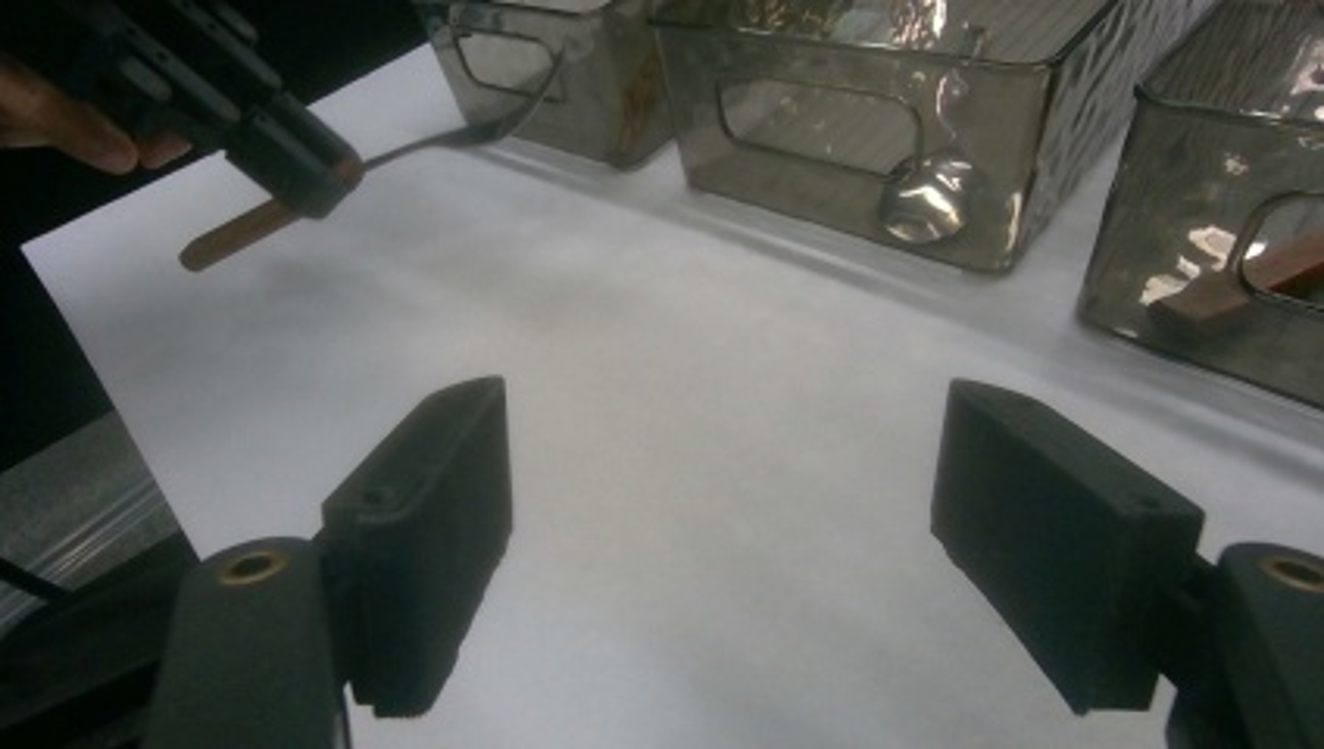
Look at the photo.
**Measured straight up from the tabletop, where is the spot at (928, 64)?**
Approx. 7.5 centimetres.

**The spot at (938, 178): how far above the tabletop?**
Approx. 3.7 centimetres.

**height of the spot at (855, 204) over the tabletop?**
Approx. 1.8 centimetres.

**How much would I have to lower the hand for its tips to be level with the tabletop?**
Approx. 8.5 centimetres.

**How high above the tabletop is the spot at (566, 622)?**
Approx. 0.0 centimetres.

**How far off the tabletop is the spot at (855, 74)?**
Approx. 6.8 centimetres.

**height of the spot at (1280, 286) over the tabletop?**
Approx. 3.6 centimetres.

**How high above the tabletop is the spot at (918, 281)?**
Approx. 0.0 centimetres.

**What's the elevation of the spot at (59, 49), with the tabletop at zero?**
Approx. 12.6 centimetres.

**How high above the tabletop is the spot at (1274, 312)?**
Approx. 2.8 centimetres.

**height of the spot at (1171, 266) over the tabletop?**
Approx. 3.3 centimetres.

